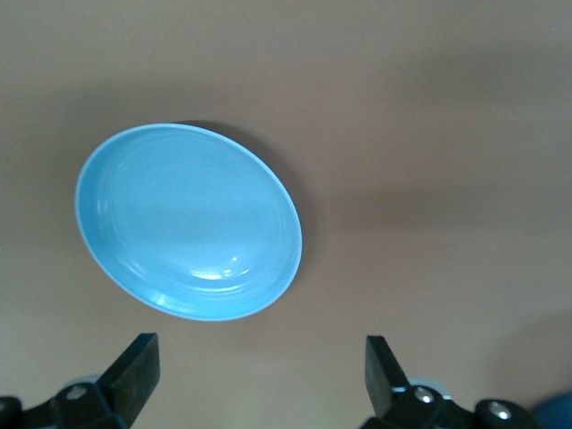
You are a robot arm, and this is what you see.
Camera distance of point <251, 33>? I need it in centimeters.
24.5 centimeters

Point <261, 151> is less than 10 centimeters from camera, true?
nope

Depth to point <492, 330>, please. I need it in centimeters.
34.7 centimeters

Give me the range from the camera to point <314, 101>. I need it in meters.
0.262 meters

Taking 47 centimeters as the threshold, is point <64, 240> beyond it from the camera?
nope

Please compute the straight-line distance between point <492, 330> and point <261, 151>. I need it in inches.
11.4 inches

